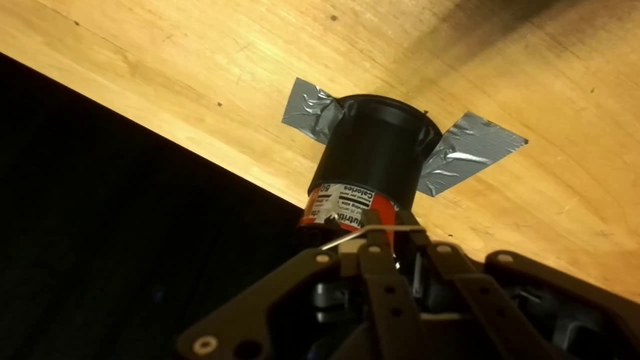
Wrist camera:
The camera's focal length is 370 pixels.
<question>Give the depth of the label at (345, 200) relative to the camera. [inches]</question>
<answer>It's 10in away.</answer>
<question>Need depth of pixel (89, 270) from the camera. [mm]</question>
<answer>That's 575mm.</answer>
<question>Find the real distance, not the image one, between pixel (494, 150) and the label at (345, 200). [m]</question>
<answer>About 0.12m apart.</answer>
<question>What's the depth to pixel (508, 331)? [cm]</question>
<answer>8cm or so.</answer>
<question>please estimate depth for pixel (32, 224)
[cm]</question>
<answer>Roughly 55cm from the viewpoint.</answer>
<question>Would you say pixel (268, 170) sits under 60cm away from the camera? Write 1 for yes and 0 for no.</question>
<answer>1</answer>
